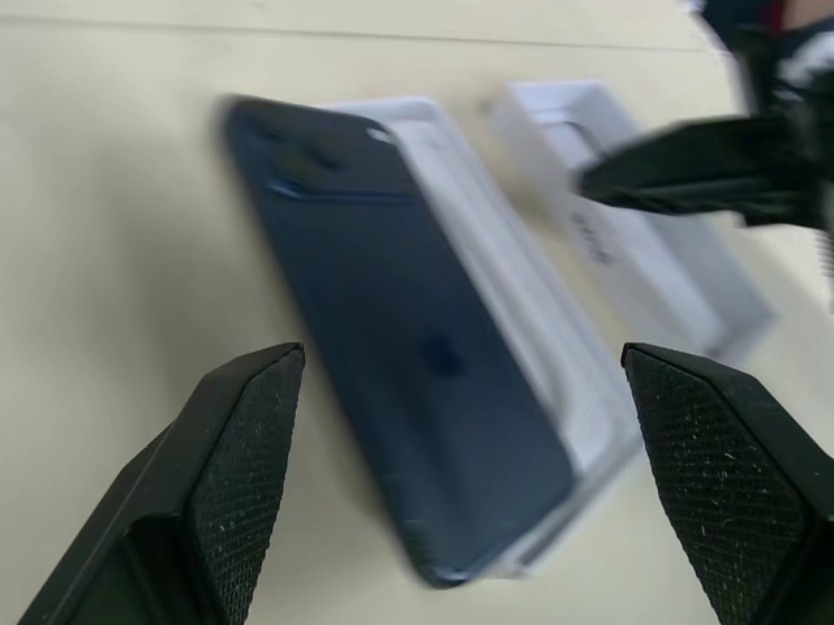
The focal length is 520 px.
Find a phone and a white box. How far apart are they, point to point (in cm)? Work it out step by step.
Phone: at (464, 452), depth ≈ 15.1 cm
White box: at (667, 270), depth ≈ 30.7 cm
Offset in the image plane ≈ 15.3 cm
Depth offset = 30.7 − 15.1 = 15.6 cm
Distance = √(offset in the image plane² + depth offset²) = √(15.3² + 15.6²) = 21.9 cm
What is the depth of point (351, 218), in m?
0.174
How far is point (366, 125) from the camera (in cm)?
20.3
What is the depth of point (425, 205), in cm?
19.9
